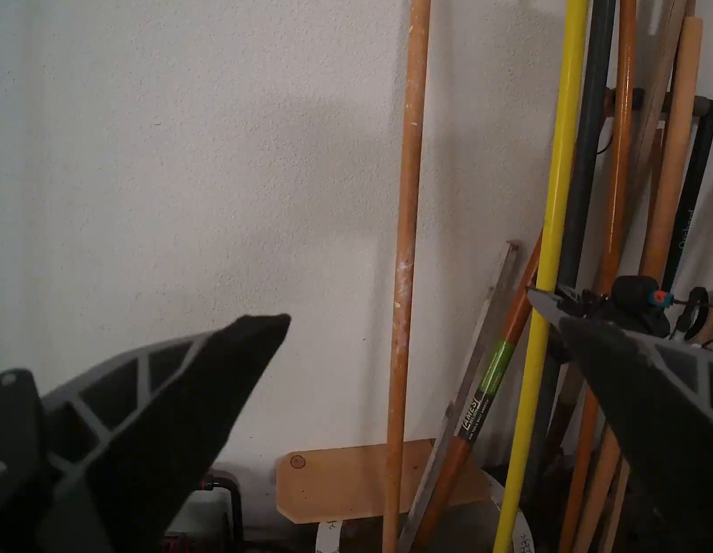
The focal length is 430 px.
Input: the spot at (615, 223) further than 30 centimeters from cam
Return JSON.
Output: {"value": true}
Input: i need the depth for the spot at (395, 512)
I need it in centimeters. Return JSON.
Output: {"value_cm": 69.2}
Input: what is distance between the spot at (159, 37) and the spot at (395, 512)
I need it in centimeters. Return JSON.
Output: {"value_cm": 74.9}
